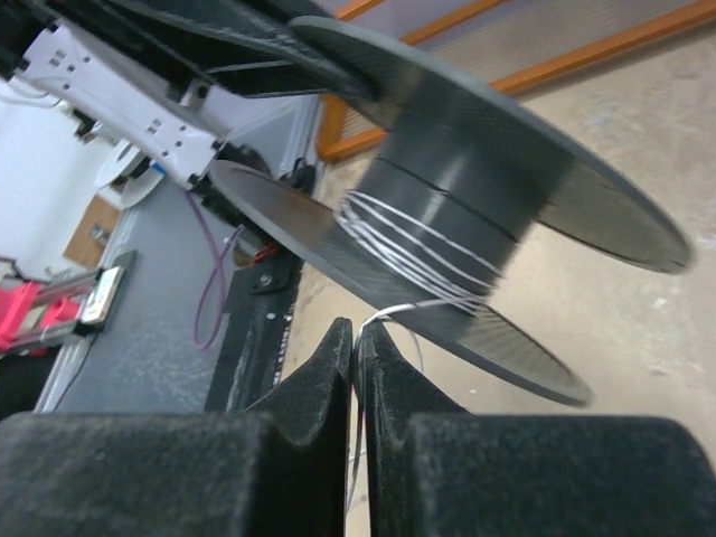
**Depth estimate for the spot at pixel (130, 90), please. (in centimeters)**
50.7

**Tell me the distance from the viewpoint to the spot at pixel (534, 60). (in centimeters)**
54.4

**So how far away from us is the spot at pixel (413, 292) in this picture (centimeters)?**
19.1

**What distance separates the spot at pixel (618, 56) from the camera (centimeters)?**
47.8

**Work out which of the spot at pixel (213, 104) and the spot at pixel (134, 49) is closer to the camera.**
spot at pixel (134, 49)

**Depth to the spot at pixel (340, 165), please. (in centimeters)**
67.3

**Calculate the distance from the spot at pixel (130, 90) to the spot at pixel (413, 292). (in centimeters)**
45.2

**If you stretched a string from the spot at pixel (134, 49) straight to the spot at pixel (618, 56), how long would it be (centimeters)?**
46.3

